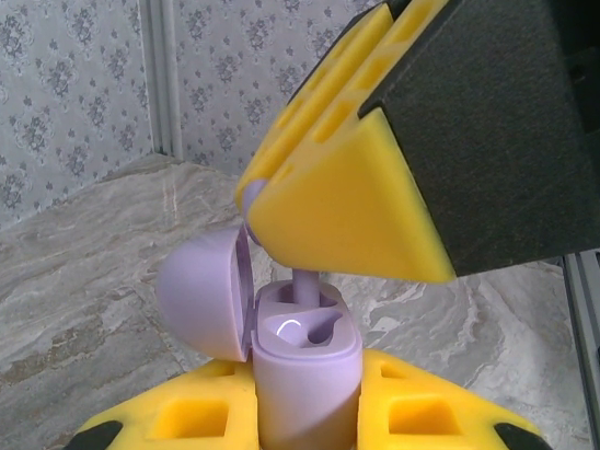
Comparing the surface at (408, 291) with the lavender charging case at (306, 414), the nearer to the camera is the lavender charging case at (306, 414).
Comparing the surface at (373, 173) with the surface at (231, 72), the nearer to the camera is the surface at (373, 173).
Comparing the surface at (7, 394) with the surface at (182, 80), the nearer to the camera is the surface at (7, 394).
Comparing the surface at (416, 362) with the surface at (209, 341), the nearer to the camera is the surface at (209, 341).
